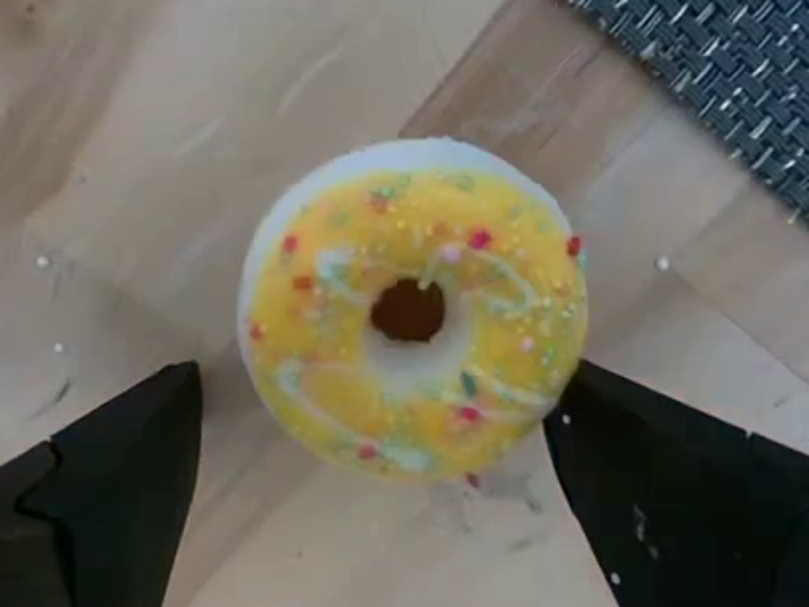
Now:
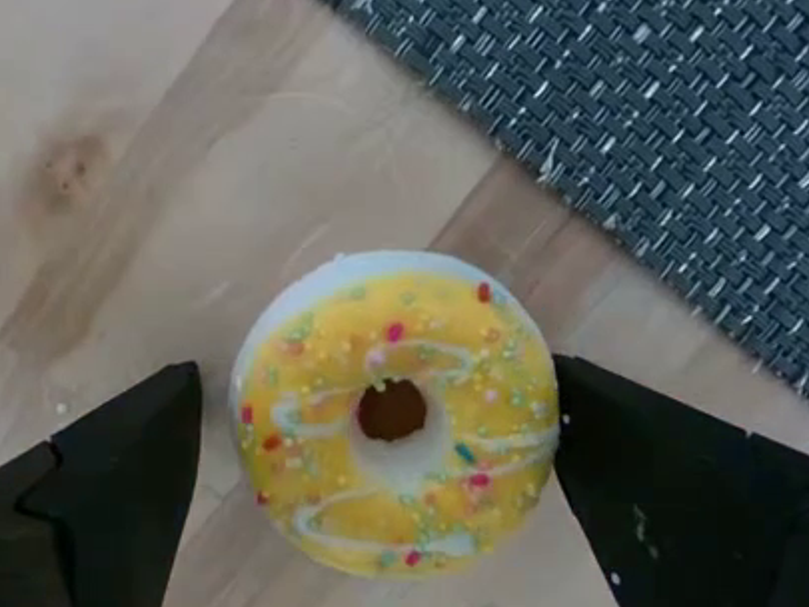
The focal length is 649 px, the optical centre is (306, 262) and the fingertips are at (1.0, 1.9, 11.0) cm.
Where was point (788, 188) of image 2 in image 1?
out of view
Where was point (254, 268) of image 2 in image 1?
[246, 106]
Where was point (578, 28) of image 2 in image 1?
out of view
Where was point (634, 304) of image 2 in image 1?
[666, 147]
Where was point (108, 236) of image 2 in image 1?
[83, 69]
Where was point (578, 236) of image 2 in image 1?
[611, 67]
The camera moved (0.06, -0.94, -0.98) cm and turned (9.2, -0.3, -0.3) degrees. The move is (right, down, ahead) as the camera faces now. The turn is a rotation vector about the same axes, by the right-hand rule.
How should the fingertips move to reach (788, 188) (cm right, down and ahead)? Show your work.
Same point in image 1: out of view, so can't triangulate
Estimated depth ≈ 11.8 cm
Right of the camera = (x − centre x) × depth / focal length = (788 − 306) × 11.8 / 649 = 8.8 cm
Down from the camera = (y − centre y) × depth / focal length = (188 − 262) × 11.8 / 649 = -1.3 cm
Offset = (right, down, depth) − fingertips = (8.8, -1.3, 11.8) − (1.0, 1.9, 11.0) = (7.8, -3.2, 0.8) cm
Between the fingers? no
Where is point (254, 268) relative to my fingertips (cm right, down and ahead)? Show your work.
Same point in image 1: (246, 106)
Lens distortion: small
Without the rotation = (246, 106) rotated by (-9.2, 0.3, 0.3) degrees = (251, 213)
Shift in y = 213 − 268 = -55 px
Pixels from centre = 213 − 262 = -49 px
Depth = (focal length × move down − pixels from centre × move ahead) / shift = (649 × (-0.94) − (-49) × (-0.98)) / (-55) = (-610.06 − 48.02) / (-55) = -658.08 / (-55) = 12.0 cm
Right of the camera = (x − centre x) × depth / focal length = (254 − 306) × 12.0 / 649 = -1.0 cm
Down from the camera = (y − centre y) × depth / focal length = (268 − 262) × 12.0 / 649 = 0.1 cm
Offset = (right, down, depth) − fingertips = (-1.0, 0.1, 12.0) − (1.0, 1.9, 11.0) = (-2.0, -1.8, 1.0) cm
Between the fingers? no
